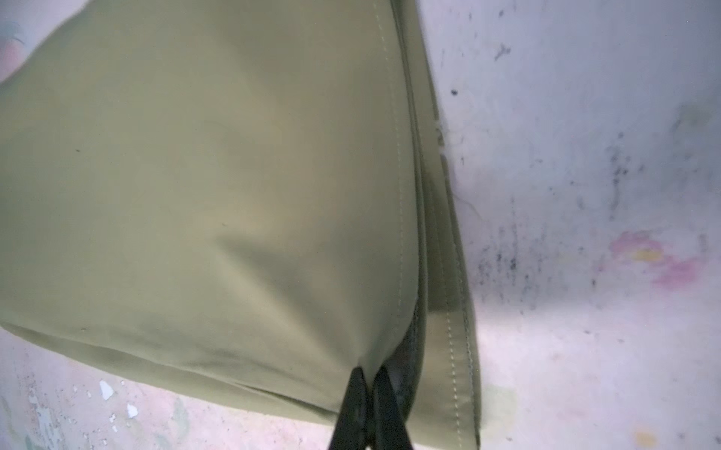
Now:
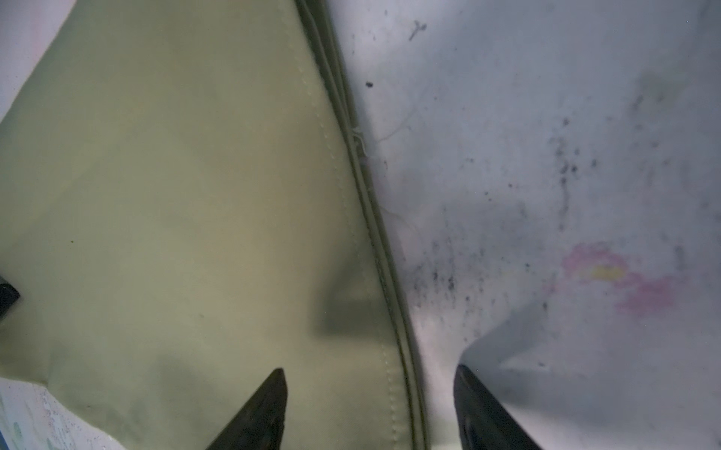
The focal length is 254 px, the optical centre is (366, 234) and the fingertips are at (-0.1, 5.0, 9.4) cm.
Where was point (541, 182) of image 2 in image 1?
[597, 181]
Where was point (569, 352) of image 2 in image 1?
[611, 321]
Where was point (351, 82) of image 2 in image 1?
[438, 88]
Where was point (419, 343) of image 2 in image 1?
[478, 316]
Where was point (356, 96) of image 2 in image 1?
[441, 100]
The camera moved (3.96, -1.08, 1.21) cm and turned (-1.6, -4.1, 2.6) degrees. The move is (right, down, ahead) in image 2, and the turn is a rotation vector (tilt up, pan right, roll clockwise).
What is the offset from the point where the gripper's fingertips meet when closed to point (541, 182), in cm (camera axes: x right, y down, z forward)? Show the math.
Same point in image 1: (597, 181)
Lens distortion: small
Without the rotation = (597, 181) rotated by (1.6, 4.1, -2.6) degrees = (631, 158)
Parallax in x = 631 - 541 = 90 px
Pixels from centre = 631 - 366 = 265 px
Depth = (focal length · move right - pixels from centre · move ahead) / parallax = (254 · 3.96 - 265 · 1.21) / 90 = (1005.84 - 320.65) / 90 = 685.19 / 90 = 7.6 cm
Right of the camera = (x - centre x) · depth / focal length = (541 - 366) · 7.6 / 254 = 5.2 cm
Down from the camera = (y - centre y) · depth / focal length = (182 - 234) · 7.6 / 254 = -1.6 cm
From the fingertips = (right, down, depth) - fingertips = (5.2, -1.6, 7.6) - (-0.1, 5.0, 9.4) = (5.3, -6.6, -1.8) cm
Between the fingers? no
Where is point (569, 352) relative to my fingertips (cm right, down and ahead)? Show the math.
Same point in image 1: (611, 321)
Lens distortion: small
Without the rotation = (611, 321) rotated by (1.6, 4.1, -2.6) degrees = (650, 307)
Parallax in x = 650 - 569 = 81 px
Pixels from centre = 650 - 366 = 284 px
Depth = (focal length · move right - pixels from centre · move ahead) / parallax = (254 · 3.96 - 284 · 1.21) / 81 = (1005.84 - 343.64) / 81 = 662.2 / 81 = 8.2 cm
Right of the camera ≈ 6.6 cm
Down from the camera ≈ 3.6 cm
From the fingertips = (right, down, depth) - fingertips = (6.6, 3.6, 8.2) - (-0.1, 5.0, 9.4) = (6.7, -1.4, -1.2) cm
Between the fingers? no
